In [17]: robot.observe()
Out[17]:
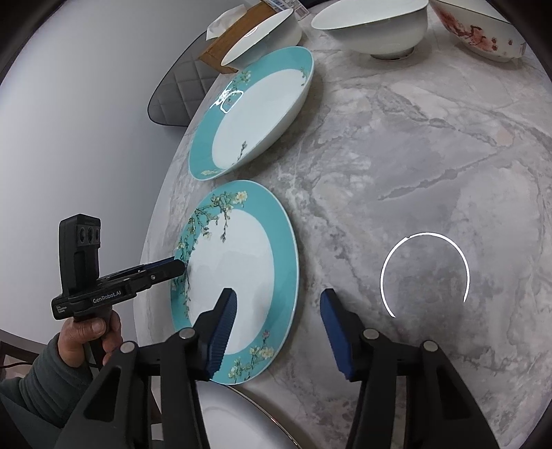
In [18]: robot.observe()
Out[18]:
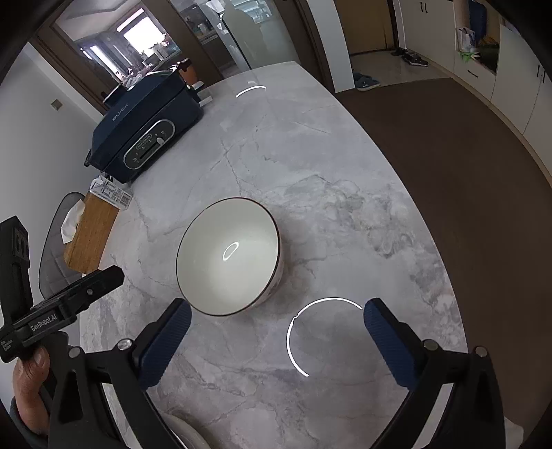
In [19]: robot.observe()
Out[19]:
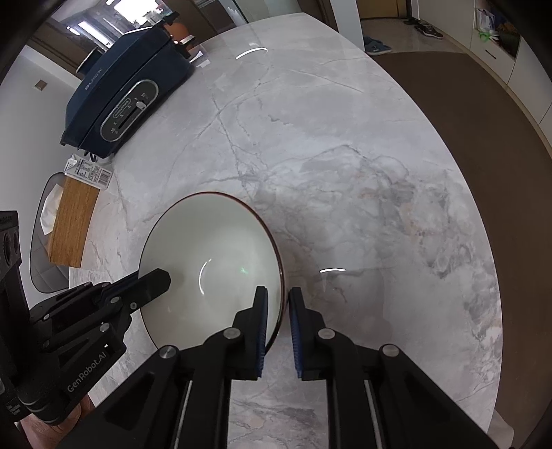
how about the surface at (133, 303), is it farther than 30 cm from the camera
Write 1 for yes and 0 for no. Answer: 0
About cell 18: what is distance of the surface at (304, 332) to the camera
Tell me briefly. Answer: 18.5 cm or so.
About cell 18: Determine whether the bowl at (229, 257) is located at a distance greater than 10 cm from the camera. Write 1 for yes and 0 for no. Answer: 1
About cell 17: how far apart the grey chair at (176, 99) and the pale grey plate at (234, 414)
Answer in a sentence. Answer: I'd say 90.0 cm.
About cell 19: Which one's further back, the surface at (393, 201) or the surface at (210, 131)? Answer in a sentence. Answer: The surface at (210, 131) is deeper.
